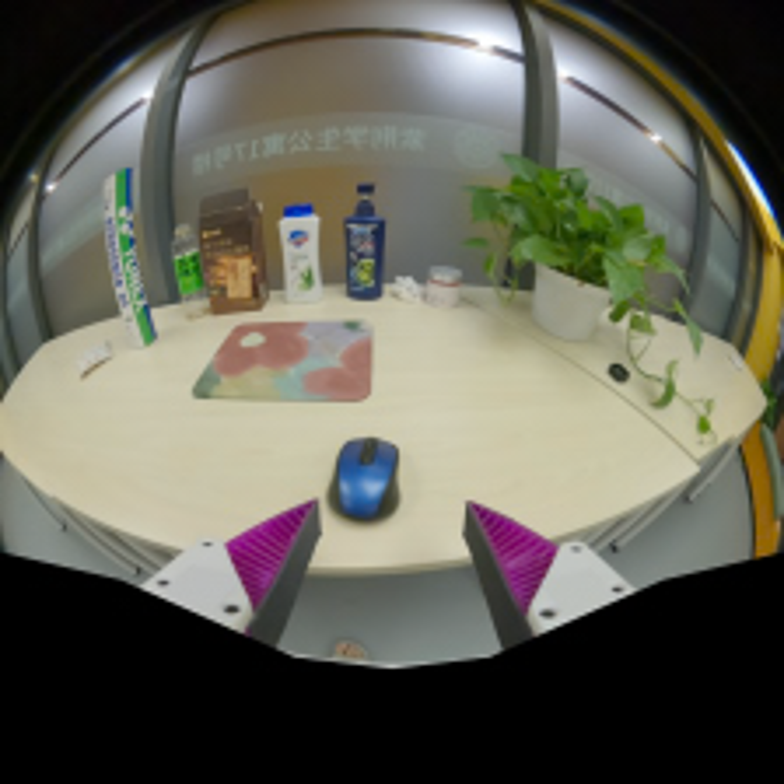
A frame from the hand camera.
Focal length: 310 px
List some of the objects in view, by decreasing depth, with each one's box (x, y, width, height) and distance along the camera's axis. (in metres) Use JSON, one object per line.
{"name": "crumpled white tissue", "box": [392, 276, 32, 25], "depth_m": 0.603}
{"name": "small white jar", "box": [424, 266, 38, 42], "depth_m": 0.561}
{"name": "blue pump bottle", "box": [343, 182, 42, 119], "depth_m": 0.512}
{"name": "small white object", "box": [532, 266, 77, 74], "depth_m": 0.490}
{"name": "white bottle", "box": [280, 203, 42, 98], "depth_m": 0.484}
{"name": "brown box", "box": [200, 189, 70, 126], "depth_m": 0.469}
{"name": "white bottle", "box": [172, 224, 38, 94], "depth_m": 0.450}
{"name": "small black object", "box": [609, 364, 21, 18], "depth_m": 0.440}
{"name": "floral mouse pad", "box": [192, 322, 179, 80], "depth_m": 0.424}
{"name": "potted green plant", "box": [466, 154, 248, 284], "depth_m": 0.397}
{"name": "blue computer mouse", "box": [329, 438, 70, 84], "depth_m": 0.248}
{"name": "small white object", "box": [140, 539, 112, 95], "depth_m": 0.069}
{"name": "small white object", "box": [528, 542, 106, 95], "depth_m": 0.069}

